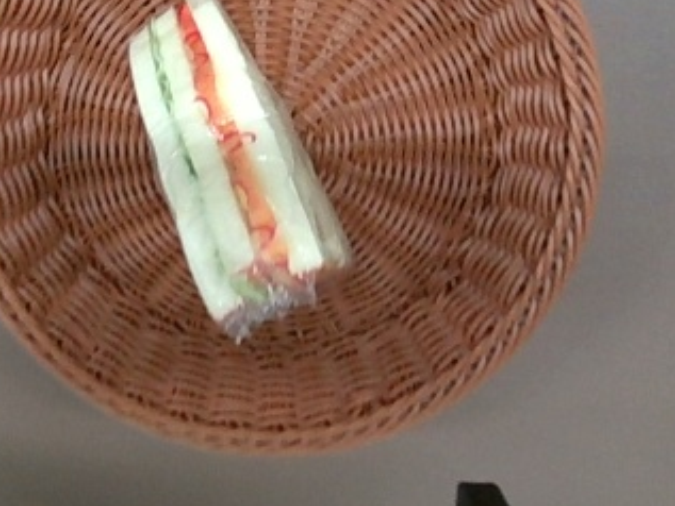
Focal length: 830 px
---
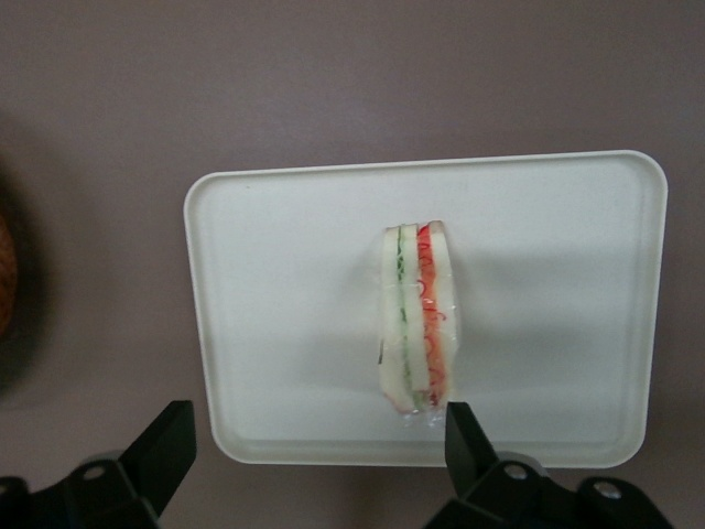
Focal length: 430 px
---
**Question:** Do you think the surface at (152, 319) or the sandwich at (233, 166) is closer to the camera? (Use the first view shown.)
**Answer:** the sandwich at (233, 166)

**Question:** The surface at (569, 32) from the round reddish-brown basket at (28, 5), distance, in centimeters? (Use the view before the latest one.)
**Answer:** ~23.3cm

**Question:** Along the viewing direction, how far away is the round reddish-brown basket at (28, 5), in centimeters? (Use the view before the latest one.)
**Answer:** ~35.4cm

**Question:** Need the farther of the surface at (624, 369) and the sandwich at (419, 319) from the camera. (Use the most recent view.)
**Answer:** the surface at (624, 369)

